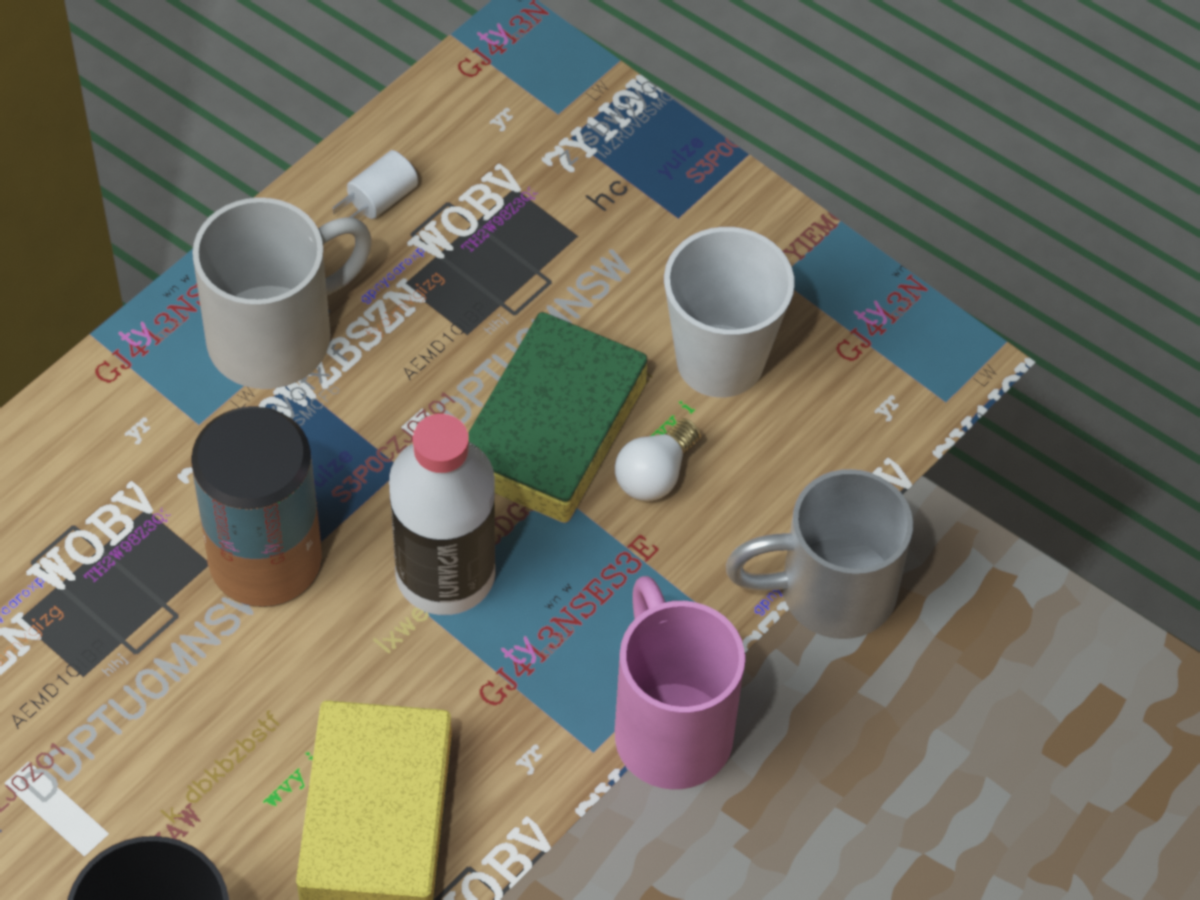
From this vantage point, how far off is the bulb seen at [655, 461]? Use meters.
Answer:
1.80 metres
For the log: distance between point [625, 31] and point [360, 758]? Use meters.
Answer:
1.27 metres
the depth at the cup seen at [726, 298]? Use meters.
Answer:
1.87 metres
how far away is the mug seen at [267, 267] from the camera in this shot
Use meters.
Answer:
1.88 metres
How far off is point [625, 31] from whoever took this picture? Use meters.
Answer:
2.84 metres
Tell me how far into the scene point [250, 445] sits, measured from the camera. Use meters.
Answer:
1.70 metres
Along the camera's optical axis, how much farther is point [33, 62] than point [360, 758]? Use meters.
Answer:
0.46 metres
